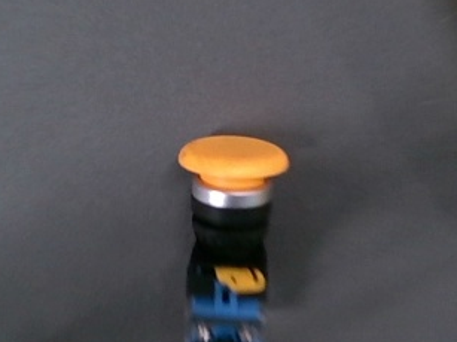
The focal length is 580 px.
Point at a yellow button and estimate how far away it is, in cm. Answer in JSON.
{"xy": [229, 162], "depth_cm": 18.9}
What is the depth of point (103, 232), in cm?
23.3
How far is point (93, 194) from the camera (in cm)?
22.8
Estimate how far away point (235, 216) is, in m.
0.196
